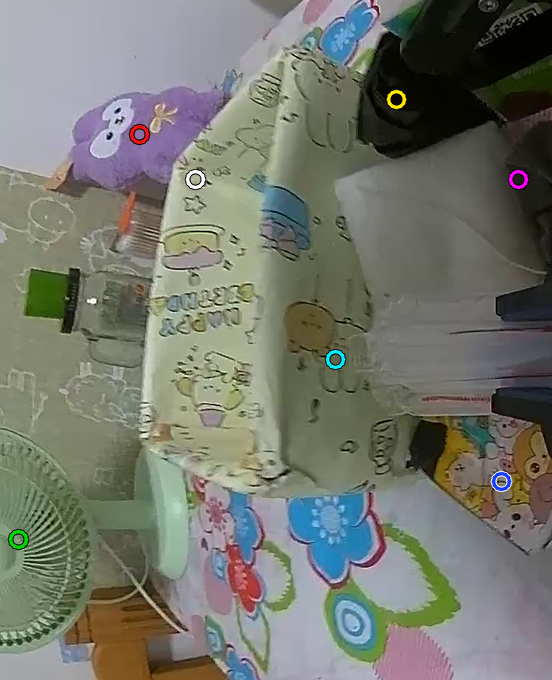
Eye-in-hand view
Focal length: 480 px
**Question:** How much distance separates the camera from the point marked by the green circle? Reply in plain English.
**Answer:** 35.7 cm, roughly.

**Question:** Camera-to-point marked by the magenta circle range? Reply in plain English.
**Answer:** 13.1 cm.

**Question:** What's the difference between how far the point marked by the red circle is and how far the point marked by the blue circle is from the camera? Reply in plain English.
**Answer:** 38.7 cm, approximately.

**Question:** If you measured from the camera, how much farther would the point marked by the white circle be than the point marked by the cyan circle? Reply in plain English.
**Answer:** 13.7 cm behind.

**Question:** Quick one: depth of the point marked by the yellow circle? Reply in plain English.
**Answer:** It's 14.1 cm away.

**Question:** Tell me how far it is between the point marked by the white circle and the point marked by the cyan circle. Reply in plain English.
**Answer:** Estimated: 19.9 cm.

